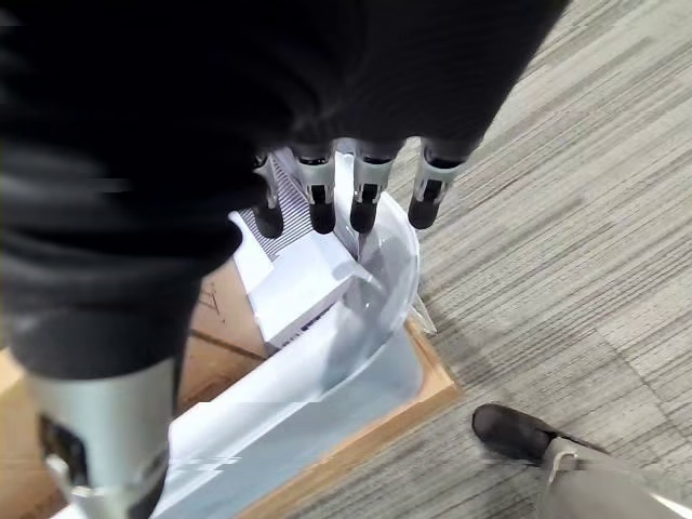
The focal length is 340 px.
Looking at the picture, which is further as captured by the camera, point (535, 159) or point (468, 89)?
point (535, 159)

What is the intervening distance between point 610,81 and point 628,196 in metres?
0.239

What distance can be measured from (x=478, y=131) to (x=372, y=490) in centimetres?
62.1

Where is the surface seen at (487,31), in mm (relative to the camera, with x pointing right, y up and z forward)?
(29, 45, 63)

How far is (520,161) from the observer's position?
0.640m

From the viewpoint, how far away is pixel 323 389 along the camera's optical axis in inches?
7.15

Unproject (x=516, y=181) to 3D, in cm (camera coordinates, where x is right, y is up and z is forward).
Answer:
(34.4, 17.6, 63.1)

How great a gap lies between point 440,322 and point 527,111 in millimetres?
448

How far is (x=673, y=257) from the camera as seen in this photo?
0.509m

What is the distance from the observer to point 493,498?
507 mm

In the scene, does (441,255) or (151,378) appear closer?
(151,378)

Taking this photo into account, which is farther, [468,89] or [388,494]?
[388,494]

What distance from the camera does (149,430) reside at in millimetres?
70

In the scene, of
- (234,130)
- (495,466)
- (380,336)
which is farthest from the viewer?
(495,466)

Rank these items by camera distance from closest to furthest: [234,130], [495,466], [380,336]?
1. [234,130]
2. [380,336]
3. [495,466]

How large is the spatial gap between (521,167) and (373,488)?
2.063 feet

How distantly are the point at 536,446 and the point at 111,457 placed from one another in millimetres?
583

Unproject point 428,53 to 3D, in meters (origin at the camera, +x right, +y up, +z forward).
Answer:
(0.019, 0.042, 0.065)

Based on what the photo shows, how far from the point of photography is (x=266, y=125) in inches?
2.48

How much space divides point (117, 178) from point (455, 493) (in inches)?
24.88

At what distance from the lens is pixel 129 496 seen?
0.232 ft

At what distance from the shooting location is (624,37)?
2.087ft

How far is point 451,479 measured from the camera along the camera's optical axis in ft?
1.752
